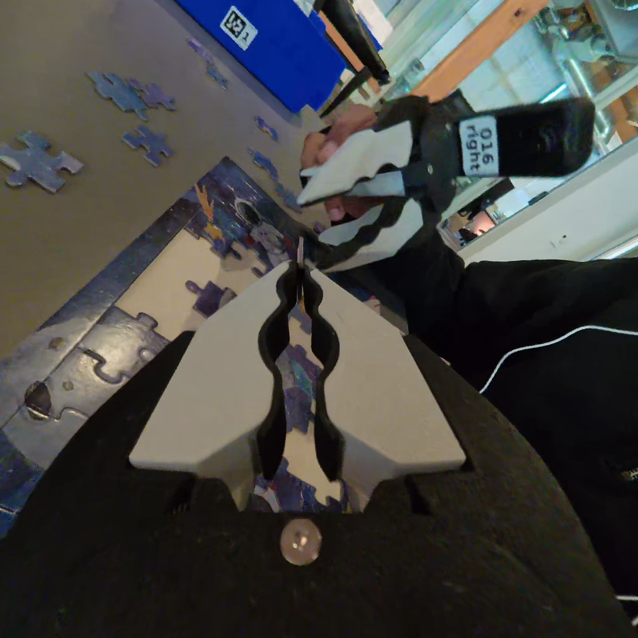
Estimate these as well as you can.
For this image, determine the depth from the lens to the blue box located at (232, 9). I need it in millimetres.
The blue box located at (232, 9) sits about 421 millimetres away.
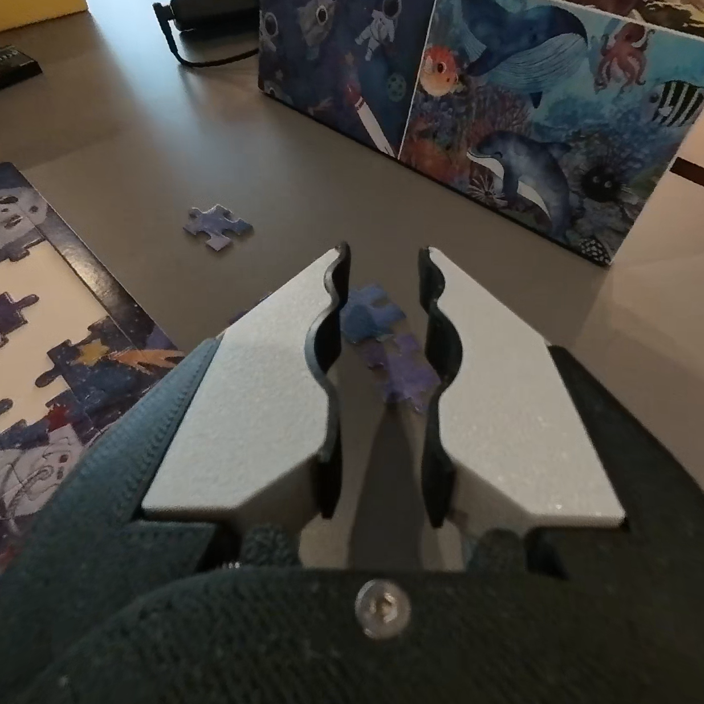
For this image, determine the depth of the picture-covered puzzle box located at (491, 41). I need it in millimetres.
The picture-covered puzzle box located at (491, 41) sits about 221 millimetres away.
